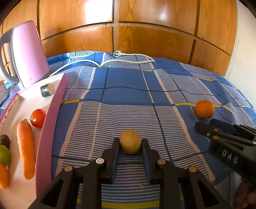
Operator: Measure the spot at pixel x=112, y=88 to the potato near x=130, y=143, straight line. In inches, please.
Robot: 5.6 inches
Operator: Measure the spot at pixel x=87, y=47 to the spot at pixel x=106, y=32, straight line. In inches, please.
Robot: 4.1 inches
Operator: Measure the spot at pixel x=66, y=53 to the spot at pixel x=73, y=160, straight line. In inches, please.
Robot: 17.5 inches
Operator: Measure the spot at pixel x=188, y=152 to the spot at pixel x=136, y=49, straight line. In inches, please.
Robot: 17.1 inches
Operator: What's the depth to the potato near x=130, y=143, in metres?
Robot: 0.102 metres
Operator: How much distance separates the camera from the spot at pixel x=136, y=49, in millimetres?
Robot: 415 millimetres
